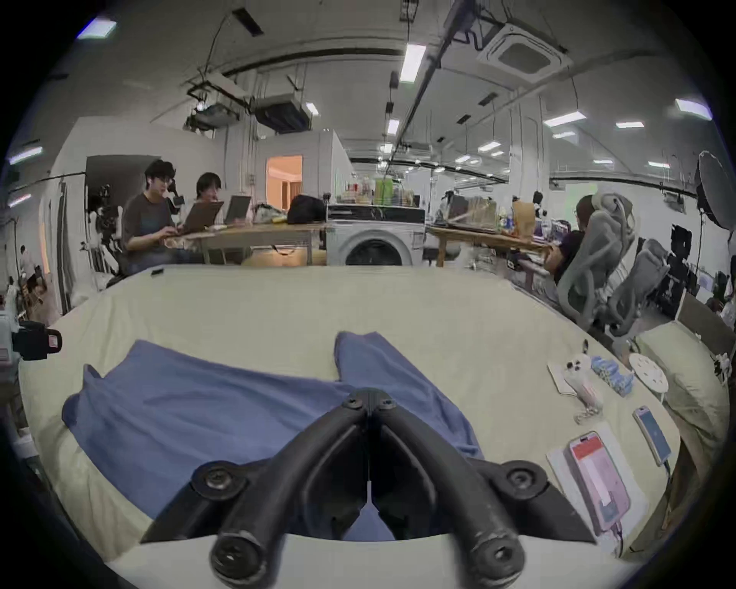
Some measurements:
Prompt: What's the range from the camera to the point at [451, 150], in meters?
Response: Its depth is about 6.799 m.

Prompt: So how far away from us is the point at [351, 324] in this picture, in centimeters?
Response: 47.9 cm or so.

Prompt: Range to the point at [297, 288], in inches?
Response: 26.7 in or so.

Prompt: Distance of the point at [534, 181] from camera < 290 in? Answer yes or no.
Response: yes

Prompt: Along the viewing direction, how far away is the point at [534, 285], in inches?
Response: About 41.4 in.

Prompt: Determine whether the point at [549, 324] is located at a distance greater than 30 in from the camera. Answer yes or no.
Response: no

